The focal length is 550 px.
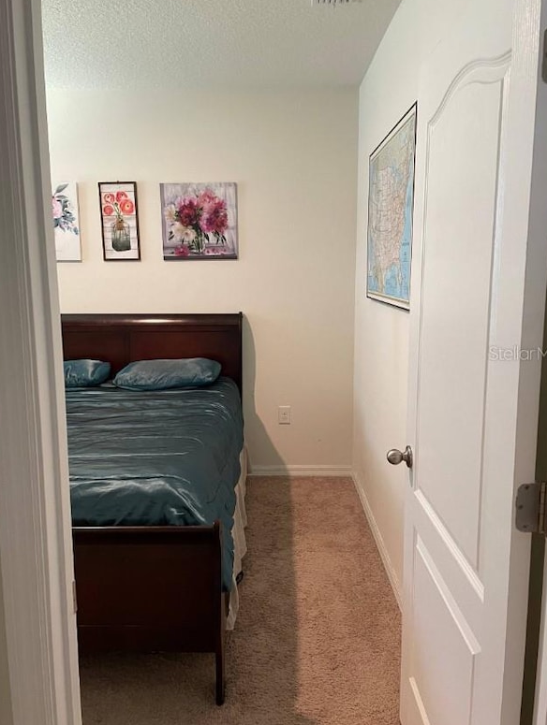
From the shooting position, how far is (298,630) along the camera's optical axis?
2160mm

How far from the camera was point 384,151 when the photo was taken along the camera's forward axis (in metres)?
2.54

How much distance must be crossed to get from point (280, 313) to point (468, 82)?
2.66 m

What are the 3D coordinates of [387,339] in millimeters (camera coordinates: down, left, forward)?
(-112, -542, 2600)

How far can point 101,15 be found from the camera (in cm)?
116

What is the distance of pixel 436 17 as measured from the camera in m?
1.20

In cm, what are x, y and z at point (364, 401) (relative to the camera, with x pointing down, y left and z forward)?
(23, -55, 327)

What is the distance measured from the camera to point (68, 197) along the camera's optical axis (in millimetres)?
3458

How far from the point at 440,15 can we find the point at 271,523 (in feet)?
8.36

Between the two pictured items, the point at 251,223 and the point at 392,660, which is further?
the point at 251,223

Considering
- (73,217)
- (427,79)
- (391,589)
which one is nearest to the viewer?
(427,79)

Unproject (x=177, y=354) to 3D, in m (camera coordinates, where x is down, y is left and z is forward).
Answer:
(-0.06, 0.63, 3.57)

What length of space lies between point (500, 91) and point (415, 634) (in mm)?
1324

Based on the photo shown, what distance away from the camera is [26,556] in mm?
842

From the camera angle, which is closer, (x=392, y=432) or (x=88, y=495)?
(x=88, y=495)

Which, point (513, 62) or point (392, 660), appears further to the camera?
point (392, 660)

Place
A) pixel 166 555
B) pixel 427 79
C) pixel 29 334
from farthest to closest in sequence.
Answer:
1. pixel 166 555
2. pixel 427 79
3. pixel 29 334

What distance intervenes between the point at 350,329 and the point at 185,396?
1.21 metres

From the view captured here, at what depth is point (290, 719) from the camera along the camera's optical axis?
1.74 metres

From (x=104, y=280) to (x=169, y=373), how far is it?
33.4 inches

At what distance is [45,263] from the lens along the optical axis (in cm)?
81

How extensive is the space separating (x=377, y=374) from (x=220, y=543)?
143cm

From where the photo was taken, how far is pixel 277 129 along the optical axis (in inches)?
135
